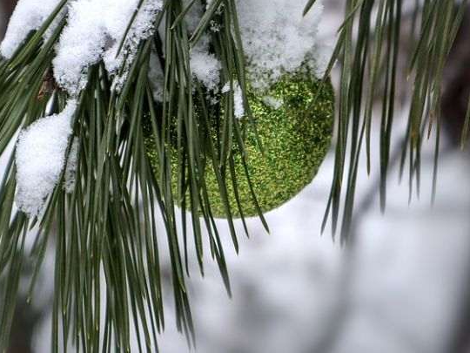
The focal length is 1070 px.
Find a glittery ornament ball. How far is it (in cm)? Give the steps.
Position in the image: (281, 147)
Edges: (222, 217), (328, 81)
Size in pixels = sqrt((328 - 222)^2 + (217 - 81)^2) = 172 px
Physical size ≈ 7.2 cm
Depth = focal length * physical size / size in pixels = 1070 * 7.2 / 172 = 44.8 cm
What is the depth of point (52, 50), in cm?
41.5
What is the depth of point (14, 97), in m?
0.419
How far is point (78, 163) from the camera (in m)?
0.409
